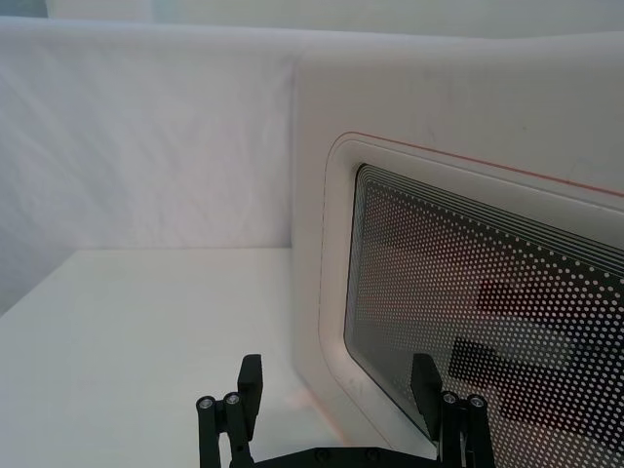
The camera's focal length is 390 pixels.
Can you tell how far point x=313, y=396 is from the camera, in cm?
I'd estimate 31.4 cm.
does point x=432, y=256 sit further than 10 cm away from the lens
yes
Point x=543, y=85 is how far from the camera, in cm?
Looks like 11.6 cm.
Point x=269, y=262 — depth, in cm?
53.8 cm, roughly.
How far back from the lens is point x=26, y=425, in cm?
Estimated at 28.3 cm.
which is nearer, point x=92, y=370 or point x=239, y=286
Pretty sure it's point x=92, y=370.
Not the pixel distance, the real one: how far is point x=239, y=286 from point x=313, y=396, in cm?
Close to 20.1 cm.
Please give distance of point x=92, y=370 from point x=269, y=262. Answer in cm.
25.3 cm or so.
